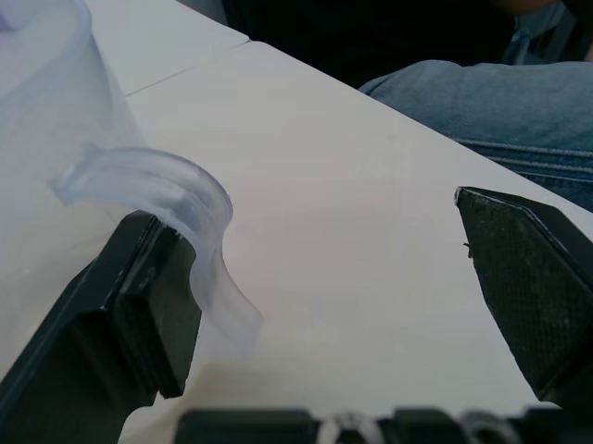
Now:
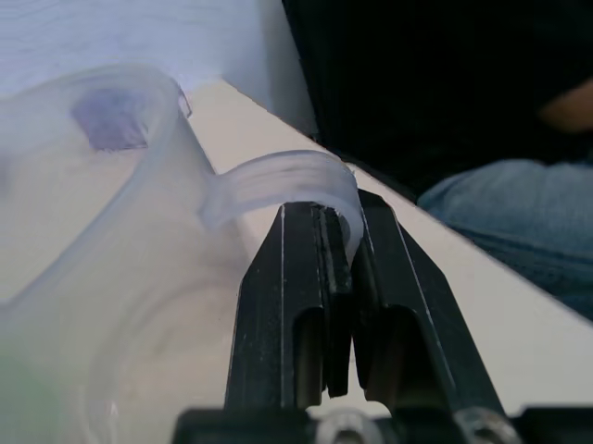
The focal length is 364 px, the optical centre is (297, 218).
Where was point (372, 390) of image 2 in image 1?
on the gripper
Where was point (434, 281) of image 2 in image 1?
on the gripper
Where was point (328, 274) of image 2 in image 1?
on the gripper
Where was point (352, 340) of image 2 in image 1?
on the gripper
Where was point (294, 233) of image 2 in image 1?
on the gripper
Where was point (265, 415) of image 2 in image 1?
on the gripper
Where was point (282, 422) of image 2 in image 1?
on the gripper
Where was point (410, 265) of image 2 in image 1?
on the gripper
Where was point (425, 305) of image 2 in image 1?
on the gripper
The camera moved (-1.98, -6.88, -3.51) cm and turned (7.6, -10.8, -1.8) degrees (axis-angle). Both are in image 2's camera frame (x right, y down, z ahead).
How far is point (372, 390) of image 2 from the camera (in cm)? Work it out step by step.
Same point in image 1: it moves with the camera, so can't triangulate
Depth ~ 6.6 cm
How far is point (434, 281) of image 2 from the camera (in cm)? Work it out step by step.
Same point in image 1: it moves with the camera, so can't triangulate
Depth ~ 6.2 cm
